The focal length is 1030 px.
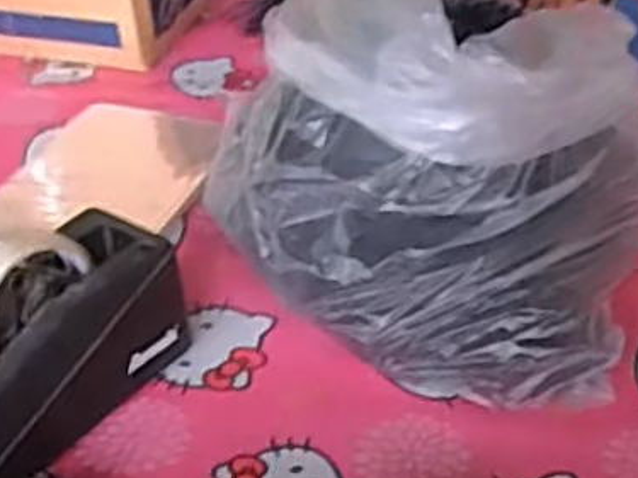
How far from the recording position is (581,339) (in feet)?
2.06

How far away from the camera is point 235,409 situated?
0.67 meters

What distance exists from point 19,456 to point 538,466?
305 mm

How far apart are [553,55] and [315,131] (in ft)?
0.52

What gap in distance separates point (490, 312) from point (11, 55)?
0.67 meters

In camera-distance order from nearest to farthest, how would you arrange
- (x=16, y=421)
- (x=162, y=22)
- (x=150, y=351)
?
(x=16, y=421)
(x=150, y=351)
(x=162, y=22)

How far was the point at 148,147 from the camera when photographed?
1.14 m

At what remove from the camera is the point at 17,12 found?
3.528 feet

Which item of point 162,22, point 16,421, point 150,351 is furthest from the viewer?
point 162,22

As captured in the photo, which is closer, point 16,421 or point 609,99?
point 16,421

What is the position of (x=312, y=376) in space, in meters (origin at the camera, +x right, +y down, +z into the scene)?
(-0.004, 0.091, 0.680)

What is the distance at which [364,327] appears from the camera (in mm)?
630

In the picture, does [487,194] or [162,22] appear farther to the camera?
[162,22]

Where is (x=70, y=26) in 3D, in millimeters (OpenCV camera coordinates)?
(-250, -215, 1071)

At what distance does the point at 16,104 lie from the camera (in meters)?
1.03

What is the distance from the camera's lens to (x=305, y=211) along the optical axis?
65.4 centimetres

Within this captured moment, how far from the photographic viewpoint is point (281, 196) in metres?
0.65

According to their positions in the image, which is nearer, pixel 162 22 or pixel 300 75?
pixel 300 75

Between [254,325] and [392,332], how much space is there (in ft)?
0.43

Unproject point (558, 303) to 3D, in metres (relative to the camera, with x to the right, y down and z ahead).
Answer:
(0.152, 0.041, 0.638)

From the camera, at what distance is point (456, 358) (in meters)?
0.63

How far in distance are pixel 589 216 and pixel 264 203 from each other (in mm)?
212

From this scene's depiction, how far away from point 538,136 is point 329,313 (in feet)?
0.56
